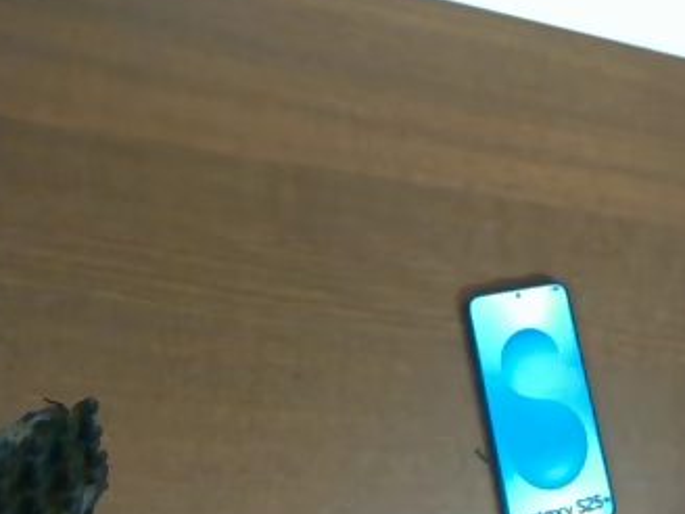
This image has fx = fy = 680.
Question: Lateral shift needed to align the end effector with the phone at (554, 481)?
Options: 8.7 cm right | 8.7 cm left
Answer: 8.7 cm right

Question: What advance is still needed to bring the fingertips level with the phone?
Options: 45.3 cm | 156.1 cm | 84.1 cm | 24.4 cm
Answer: 24.4 cm

Question: Does the hand have to go higher or lower in its camera image to point at the phone?
Options: down | up
Answer: down

